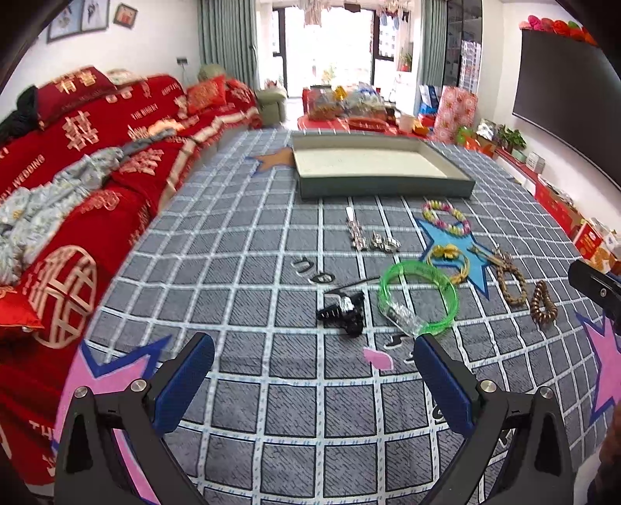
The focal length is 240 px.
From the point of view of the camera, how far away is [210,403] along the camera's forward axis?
138 millimetres

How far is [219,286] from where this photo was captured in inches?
8.40

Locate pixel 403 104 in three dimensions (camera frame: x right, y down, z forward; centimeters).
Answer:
(155.3, -278.8, 323.6)

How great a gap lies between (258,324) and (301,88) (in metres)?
5.00

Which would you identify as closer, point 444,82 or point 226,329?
point 226,329

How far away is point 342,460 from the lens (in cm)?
11.3

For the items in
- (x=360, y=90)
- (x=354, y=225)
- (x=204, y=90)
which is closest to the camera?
(x=354, y=225)

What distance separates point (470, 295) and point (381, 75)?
5.10 metres

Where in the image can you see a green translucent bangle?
(417,297)

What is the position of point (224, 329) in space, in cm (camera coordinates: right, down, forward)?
(-7.2, 5.2, 18.2)

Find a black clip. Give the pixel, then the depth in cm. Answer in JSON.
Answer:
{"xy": [344, 307], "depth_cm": 17.7}

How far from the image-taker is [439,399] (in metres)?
0.07

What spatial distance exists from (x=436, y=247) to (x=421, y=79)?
11.847ft

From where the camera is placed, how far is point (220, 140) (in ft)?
4.51

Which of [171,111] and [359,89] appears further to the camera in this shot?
[171,111]

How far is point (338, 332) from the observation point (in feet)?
0.59

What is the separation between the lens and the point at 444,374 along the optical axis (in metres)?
0.07

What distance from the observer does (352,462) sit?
111mm

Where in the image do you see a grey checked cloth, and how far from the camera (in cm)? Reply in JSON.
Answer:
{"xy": [248, 249], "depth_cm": 24.7}

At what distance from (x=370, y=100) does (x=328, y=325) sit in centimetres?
147.6

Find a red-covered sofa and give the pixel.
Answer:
(55, 147)
